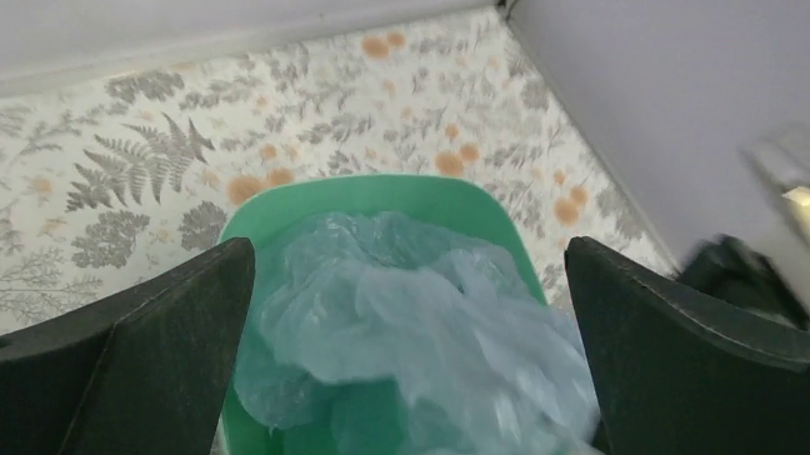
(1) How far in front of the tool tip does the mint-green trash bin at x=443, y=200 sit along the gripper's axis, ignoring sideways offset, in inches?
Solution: About 6.0 in, forward only.
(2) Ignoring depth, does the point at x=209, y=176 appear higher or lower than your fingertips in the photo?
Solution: The point at x=209, y=176 is higher in the photo.
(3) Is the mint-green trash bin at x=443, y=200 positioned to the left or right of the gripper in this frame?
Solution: Going by the photo, right.
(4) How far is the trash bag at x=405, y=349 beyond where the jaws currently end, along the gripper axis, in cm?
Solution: About 2.0 cm along the axis.
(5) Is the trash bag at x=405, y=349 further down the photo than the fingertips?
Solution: Yes.
